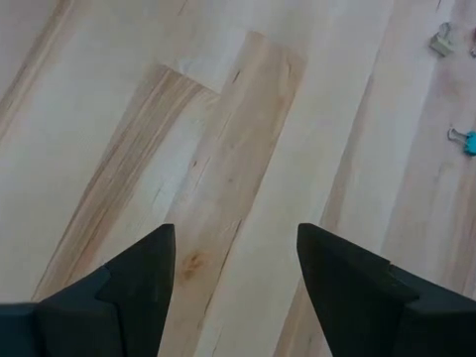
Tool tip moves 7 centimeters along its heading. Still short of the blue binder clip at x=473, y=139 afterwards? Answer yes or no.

Yes.

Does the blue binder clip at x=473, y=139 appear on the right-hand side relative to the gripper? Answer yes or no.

Yes.

